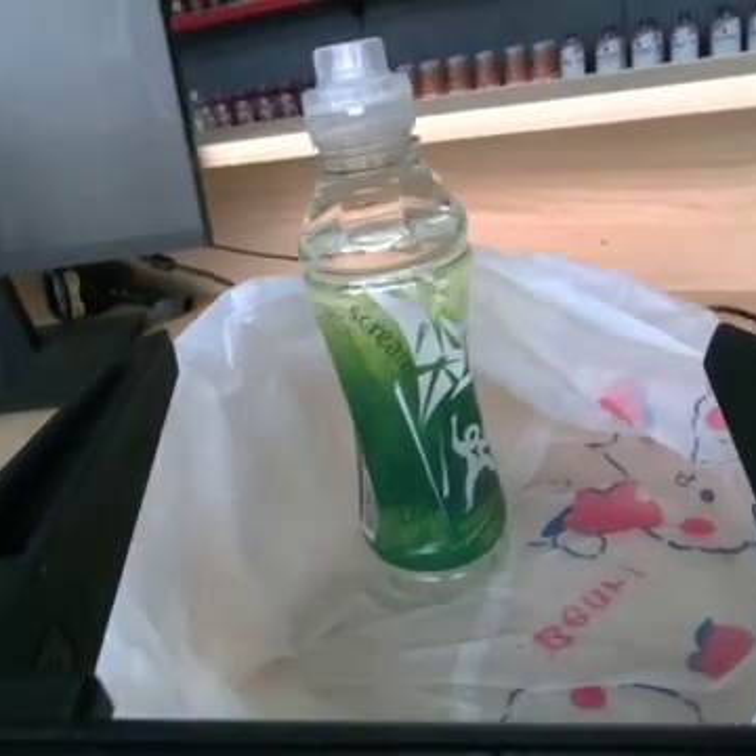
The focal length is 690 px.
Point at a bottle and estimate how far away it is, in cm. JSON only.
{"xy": [387, 255], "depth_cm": 24.0}
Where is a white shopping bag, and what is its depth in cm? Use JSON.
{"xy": [631, 626], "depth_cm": 28.6}
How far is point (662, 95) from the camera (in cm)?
41.2
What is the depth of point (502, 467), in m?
0.373
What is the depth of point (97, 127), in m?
0.554
